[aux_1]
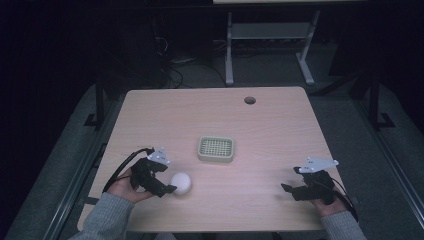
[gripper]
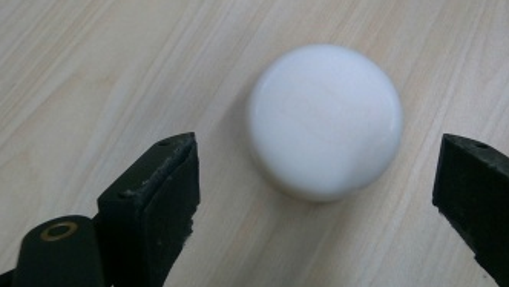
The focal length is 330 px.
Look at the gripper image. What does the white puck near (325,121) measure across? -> 0.061 m
